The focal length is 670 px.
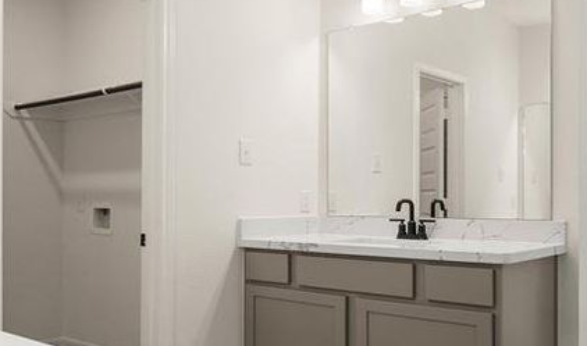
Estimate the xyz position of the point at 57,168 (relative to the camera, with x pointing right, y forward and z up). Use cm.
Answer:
(-151, 441, 1)

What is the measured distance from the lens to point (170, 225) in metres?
2.85

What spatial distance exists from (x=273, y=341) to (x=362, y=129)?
3.82 feet

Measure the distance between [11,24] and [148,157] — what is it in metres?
1.96

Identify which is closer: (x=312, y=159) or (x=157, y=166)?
(x=157, y=166)

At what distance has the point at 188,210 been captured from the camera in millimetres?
2919

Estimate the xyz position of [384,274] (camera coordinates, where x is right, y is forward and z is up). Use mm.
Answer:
(366, 2635, -409)

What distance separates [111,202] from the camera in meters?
4.08

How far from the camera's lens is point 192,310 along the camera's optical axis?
115 inches

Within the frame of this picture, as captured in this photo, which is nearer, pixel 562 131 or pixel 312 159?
pixel 562 131

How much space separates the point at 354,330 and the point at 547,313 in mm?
785

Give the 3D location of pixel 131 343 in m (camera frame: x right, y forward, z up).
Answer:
(-0.94, 3.89, -1.01)

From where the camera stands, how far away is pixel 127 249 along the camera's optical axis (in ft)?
13.0

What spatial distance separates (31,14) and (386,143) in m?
2.47

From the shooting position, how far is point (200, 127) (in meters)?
2.99

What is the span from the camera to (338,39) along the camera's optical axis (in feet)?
11.7

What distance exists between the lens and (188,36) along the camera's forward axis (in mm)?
2956

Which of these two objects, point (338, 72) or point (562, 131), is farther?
point (338, 72)

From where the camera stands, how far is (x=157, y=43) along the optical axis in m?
2.86

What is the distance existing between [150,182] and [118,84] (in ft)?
4.74

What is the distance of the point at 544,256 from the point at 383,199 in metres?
0.97
